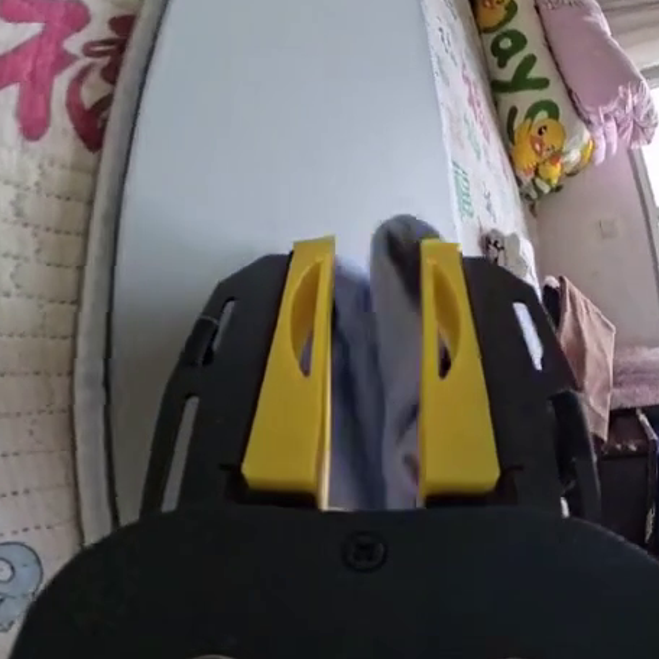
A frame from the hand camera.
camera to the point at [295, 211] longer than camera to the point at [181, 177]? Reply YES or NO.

YES

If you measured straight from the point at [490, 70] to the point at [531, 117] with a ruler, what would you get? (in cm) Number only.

27.4

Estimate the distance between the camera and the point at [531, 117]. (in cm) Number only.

114.1

